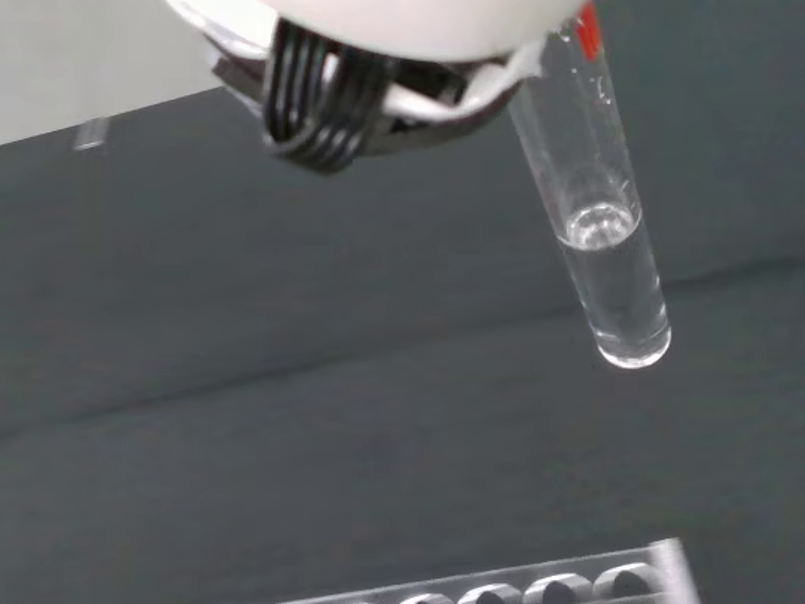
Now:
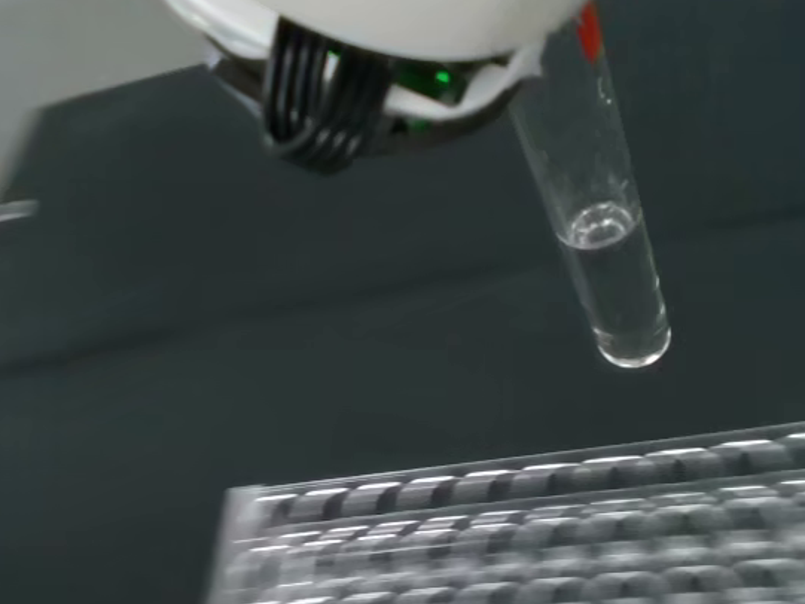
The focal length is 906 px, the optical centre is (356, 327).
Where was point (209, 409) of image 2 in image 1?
[3, 533]
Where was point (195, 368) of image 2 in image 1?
out of view
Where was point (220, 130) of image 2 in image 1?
[47, 210]
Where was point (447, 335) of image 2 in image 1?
[267, 440]
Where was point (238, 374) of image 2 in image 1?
[40, 490]
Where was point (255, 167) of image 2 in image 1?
[80, 251]
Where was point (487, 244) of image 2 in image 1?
[315, 337]
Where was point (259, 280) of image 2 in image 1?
[73, 379]
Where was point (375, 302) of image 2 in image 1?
[195, 404]
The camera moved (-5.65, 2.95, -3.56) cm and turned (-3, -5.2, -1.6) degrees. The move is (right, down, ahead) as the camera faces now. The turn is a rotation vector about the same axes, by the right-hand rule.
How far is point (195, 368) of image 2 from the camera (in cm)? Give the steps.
Same point in image 1: out of view, so can't triangulate
Estimated depth ≈ 56.9 cm
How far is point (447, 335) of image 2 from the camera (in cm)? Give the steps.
Same point in image 1: (267, 440)
Lens distortion: small
With the camera's turn undone = (267, 440) rotated by (3, 5.2, 1.6) degrees = (347, 390)
Shift in x = 347 − 447 = -100 px
Pixels from centre = 347 − 356 = -9 px
Depth = (focal length × move right − pixels from centre × move ahead) / shift = (906 × (-5.65) − (-9) × (-3.56)) / (-100) = (-5118.9 − 32.04) / (-100) = -5150.94 / (-100) = 51.5 cm
